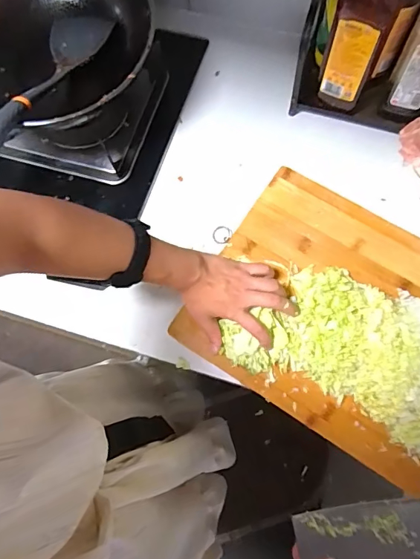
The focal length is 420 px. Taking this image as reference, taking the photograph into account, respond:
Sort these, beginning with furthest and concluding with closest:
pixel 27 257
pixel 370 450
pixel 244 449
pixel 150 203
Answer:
pixel 244 449, pixel 150 203, pixel 370 450, pixel 27 257

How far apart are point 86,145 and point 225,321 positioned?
358 millimetres

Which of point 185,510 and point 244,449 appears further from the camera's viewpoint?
point 244,449

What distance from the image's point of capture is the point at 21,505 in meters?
0.223

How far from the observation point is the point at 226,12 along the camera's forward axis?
0.754 m

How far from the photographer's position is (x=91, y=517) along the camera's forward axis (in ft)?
1.027

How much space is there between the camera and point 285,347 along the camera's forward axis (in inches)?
21.35

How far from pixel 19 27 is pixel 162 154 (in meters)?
0.274

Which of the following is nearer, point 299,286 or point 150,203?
point 299,286

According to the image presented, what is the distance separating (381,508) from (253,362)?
0.684ft

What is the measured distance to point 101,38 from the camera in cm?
64.2

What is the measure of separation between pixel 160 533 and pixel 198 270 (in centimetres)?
28.0

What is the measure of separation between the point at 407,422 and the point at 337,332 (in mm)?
136

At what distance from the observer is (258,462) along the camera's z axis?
4.017ft

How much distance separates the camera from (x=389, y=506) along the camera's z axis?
42.1 cm

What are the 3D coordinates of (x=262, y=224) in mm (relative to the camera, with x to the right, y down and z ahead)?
(76, -80, 612)

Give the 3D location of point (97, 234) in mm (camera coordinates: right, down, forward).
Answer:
(-102, -41, 384)

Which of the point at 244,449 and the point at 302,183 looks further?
the point at 244,449

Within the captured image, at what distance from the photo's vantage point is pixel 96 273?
40.4cm

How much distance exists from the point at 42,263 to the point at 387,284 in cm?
43.8

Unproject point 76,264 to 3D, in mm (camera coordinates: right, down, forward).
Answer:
(-118, -13, 374)

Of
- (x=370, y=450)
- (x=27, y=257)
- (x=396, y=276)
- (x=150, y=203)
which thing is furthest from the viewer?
(x=150, y=203)

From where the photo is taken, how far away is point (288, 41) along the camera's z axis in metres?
0.706
